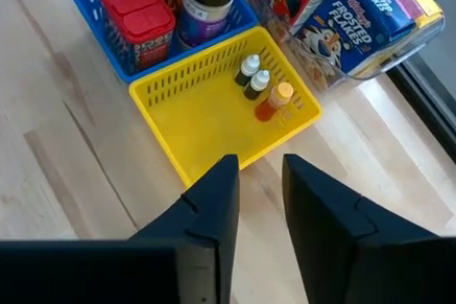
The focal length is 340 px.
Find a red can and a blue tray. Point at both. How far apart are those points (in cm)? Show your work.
Red can: pixel (140, 22), depth ≈ 28.5 cm
Blue tray: pixel (242, 20), depth ≈ 35.7 cm
Offset across the image ≈ 9.0 cm
Depth offset = 35.7 - 28.5 = 7.2 cm
Straight-line distance = √(offset across the image² + depth offset²) = √(9.0² + 7.2²) = 11.5 cm
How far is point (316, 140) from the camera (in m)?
0.385
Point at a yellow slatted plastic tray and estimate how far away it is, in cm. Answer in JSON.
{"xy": [193, 104], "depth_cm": 35.8}
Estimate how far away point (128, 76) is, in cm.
29.2
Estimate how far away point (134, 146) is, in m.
0.331
